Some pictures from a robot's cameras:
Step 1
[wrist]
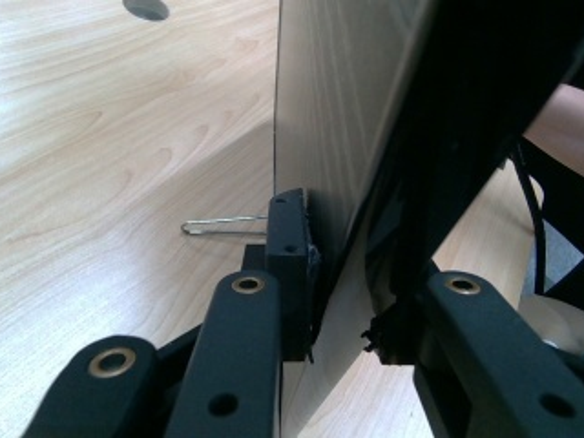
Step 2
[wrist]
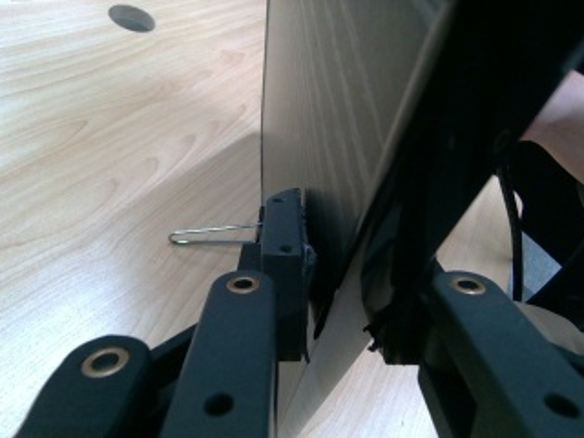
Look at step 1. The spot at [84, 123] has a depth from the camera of 323 millimeters.
